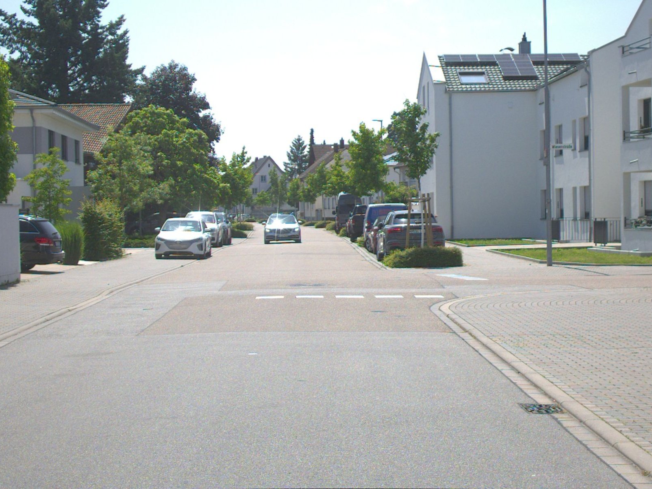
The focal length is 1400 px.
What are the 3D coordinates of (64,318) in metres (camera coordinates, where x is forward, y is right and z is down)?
(21.28, -3.96, 1.11)

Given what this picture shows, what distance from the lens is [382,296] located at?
79.0 ft

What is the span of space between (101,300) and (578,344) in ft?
38.3

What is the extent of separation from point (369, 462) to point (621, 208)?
160 ft

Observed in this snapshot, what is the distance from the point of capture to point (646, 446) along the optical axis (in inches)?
359

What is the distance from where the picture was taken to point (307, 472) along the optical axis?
27.2ft

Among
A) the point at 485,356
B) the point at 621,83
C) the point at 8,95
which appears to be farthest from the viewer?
the point at 621,83

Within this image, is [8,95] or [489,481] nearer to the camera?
[489,481]

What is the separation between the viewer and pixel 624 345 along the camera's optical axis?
1553 cm

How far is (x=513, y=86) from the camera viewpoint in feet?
224

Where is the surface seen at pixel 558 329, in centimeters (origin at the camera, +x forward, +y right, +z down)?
(1770, 295, 108)

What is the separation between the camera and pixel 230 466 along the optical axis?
8614mm

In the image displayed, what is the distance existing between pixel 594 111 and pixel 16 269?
3365 cm

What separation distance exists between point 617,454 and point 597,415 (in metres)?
1.59

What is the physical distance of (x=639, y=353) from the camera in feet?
48.0

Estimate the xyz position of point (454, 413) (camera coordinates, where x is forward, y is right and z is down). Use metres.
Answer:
(10.72, 0.98, 1.29)

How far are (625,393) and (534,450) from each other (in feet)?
9.21

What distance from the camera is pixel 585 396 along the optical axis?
11.5 m

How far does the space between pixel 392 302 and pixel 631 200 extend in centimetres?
3515

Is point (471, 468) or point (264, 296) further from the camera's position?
point (264, 296)

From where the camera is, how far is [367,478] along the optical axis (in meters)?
8.17

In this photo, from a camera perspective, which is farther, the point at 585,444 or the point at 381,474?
the point at 585,444

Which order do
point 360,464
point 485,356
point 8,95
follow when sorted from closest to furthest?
1. point 360,464
2. point 485,356
3. point 8,95
